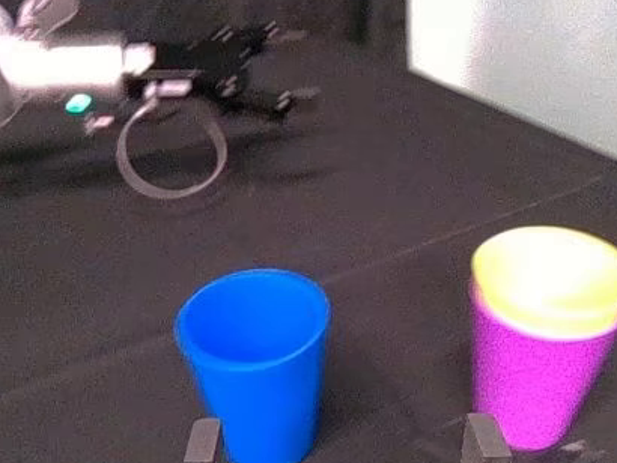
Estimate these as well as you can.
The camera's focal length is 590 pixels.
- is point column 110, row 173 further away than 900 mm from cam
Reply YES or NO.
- NO
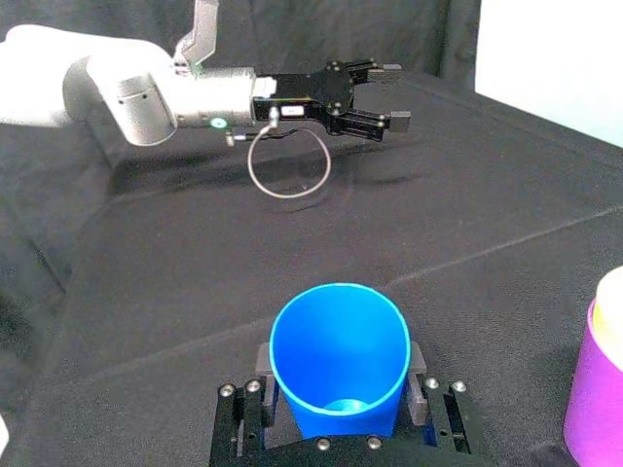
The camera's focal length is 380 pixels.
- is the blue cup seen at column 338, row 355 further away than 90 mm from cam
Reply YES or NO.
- YES
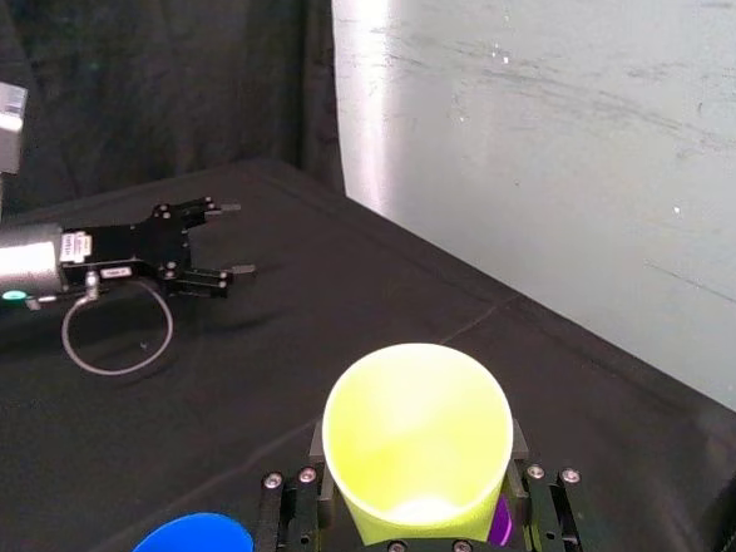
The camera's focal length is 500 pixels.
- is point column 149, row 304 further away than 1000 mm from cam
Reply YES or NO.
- NO
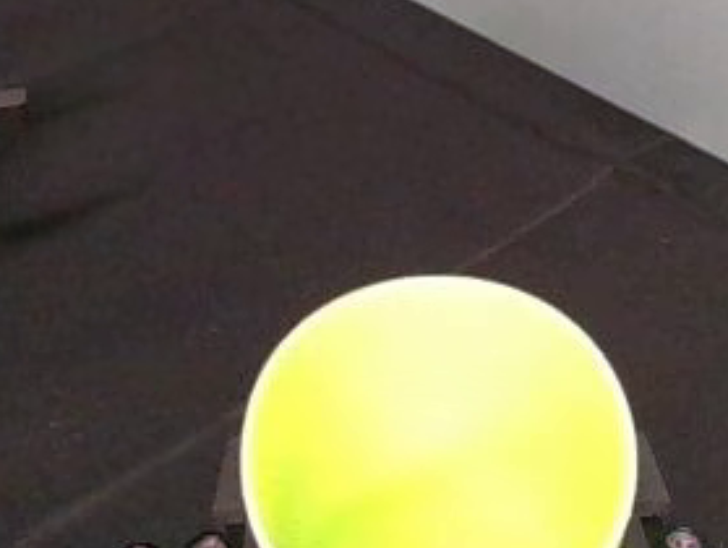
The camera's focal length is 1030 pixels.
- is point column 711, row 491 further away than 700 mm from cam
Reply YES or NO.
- NO
